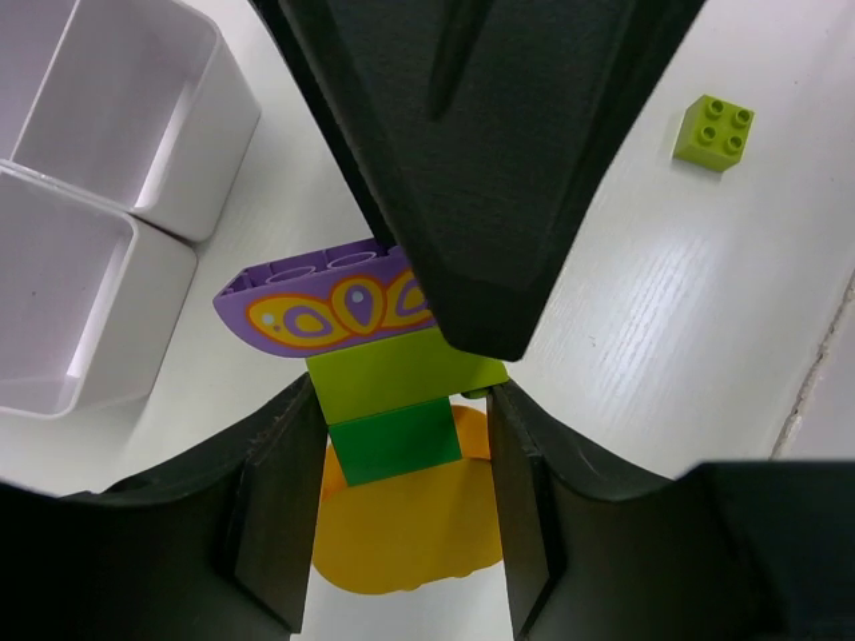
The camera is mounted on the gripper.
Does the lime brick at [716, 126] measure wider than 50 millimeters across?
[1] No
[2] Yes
1
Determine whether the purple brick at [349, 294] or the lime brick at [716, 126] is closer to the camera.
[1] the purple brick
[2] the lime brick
1
